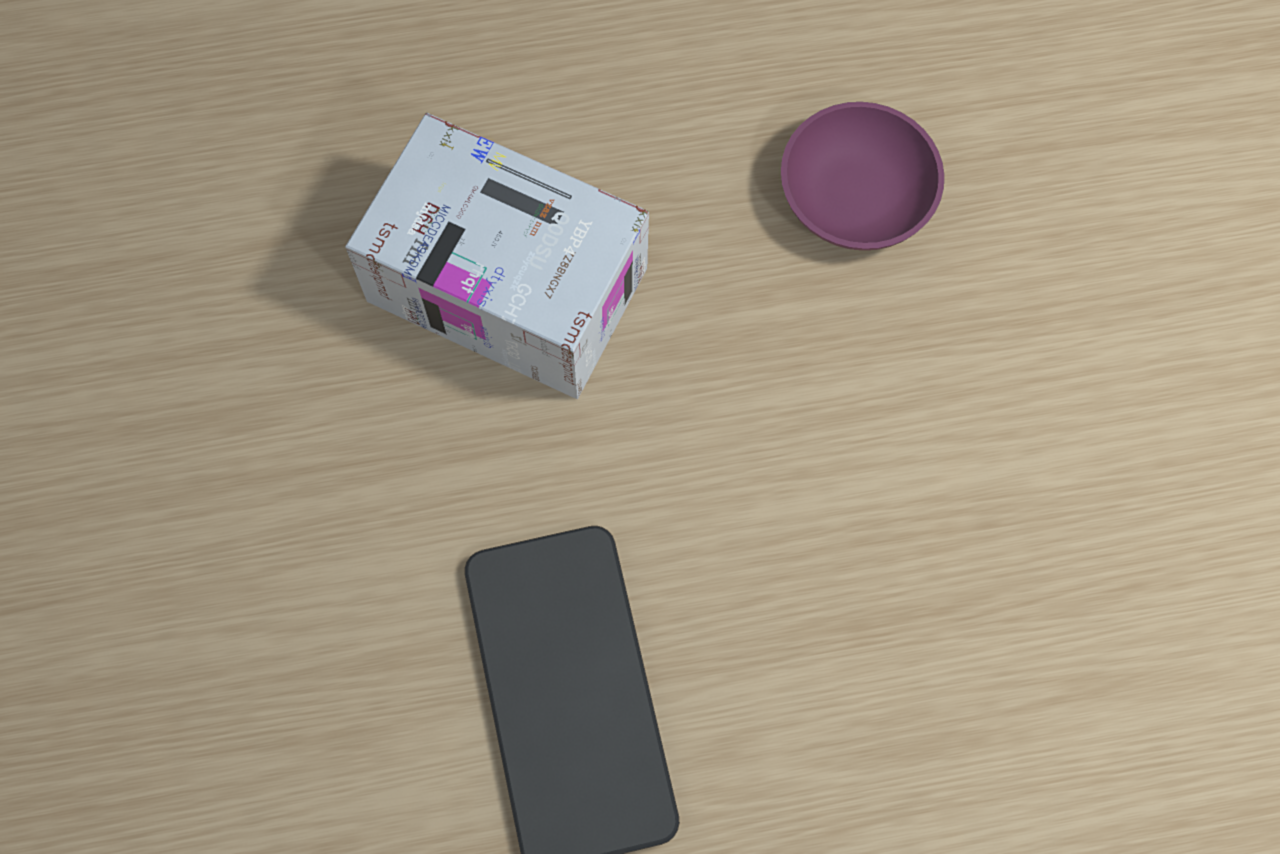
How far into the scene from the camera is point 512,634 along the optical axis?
0.721m

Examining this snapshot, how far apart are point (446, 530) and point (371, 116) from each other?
0.228 metres

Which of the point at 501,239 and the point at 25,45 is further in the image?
the point at 25,45

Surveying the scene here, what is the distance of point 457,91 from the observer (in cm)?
82.0

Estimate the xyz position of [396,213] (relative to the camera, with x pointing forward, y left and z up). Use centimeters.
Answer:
(72.5, 11.3, 9.9)

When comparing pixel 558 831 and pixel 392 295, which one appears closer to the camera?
pixel 558 831

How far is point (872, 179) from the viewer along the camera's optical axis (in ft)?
2.631

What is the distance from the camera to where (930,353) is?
0.776m

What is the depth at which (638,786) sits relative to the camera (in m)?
0.700

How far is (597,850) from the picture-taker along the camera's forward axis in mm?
691

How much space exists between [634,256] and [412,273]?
106 mm

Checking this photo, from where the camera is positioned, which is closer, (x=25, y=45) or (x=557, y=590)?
(x=557, y=590)

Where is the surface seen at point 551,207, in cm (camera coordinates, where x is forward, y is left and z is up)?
(72.6, 4.1, 10.2)

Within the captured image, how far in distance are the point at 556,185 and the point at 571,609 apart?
0.648ft

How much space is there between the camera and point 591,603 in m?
0.726

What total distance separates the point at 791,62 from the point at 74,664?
0.468m

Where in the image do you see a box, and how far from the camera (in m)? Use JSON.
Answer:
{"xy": [500, 254], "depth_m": 0.719}

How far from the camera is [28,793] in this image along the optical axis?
704 millimetres
